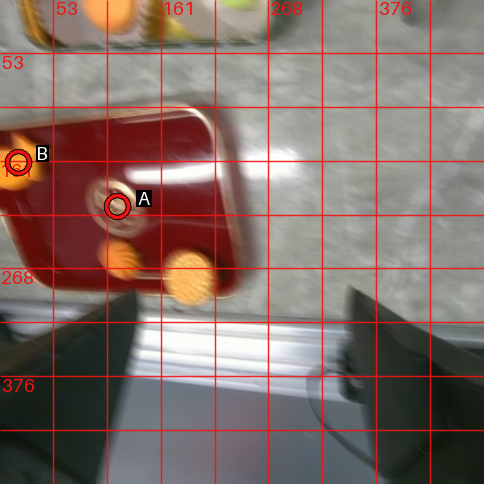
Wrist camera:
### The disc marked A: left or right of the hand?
Left.

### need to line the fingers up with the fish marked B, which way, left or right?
Left.

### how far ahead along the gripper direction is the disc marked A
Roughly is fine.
~19 centimetres.

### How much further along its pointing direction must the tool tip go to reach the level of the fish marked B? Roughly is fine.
~21 centimetres.

